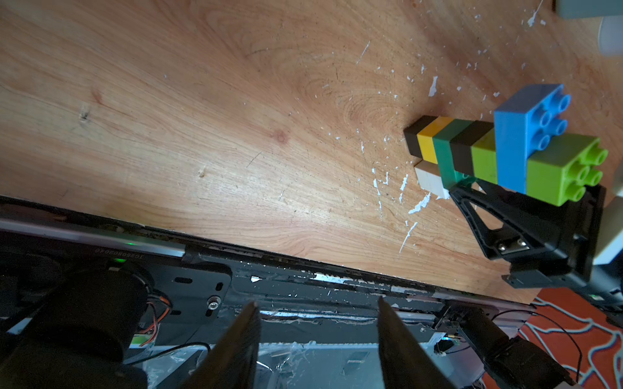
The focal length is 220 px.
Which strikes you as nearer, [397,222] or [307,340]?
[397,222]

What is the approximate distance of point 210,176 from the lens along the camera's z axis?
196 millimetres

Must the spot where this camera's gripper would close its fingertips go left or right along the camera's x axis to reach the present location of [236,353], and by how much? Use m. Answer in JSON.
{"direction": "left", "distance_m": 0.026}

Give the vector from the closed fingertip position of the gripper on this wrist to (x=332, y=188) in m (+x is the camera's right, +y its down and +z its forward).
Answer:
(0.019, -0.050, 0.147)

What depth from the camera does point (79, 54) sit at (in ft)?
0.466

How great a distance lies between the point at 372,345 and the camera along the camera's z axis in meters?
0.389

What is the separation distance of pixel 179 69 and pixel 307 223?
0.569ft

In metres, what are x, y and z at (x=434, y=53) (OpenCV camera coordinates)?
(0.122, -0.129, 0.223)

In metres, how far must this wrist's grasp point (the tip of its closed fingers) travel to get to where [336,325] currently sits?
0.279

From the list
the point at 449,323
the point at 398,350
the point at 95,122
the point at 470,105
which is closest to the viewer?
the point at 398,350

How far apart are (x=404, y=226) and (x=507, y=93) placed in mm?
202

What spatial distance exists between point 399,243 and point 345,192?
127 mm

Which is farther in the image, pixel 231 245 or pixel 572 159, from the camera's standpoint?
pixel 231 245

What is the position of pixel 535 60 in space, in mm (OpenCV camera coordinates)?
(274, -149, 270)

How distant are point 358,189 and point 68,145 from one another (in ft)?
0.820

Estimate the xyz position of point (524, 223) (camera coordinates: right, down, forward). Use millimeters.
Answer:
(176, 28, 183)

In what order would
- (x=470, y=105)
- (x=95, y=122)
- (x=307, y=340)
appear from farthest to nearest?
(x=307, y=340), (x=470, y=105), (x=95, y=122)

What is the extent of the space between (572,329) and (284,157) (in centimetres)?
81.9

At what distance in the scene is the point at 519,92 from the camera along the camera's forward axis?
14.9 cm

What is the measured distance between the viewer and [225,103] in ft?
0.588

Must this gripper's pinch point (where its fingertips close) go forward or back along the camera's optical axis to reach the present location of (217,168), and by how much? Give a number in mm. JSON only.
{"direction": "forward", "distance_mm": 100}

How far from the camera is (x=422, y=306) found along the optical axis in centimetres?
40.2

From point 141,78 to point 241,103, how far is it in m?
0.068

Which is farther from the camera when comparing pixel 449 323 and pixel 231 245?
pixel 449 323

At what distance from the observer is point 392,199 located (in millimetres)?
277

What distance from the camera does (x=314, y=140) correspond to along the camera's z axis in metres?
0.215

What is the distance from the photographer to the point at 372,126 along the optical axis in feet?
0.754
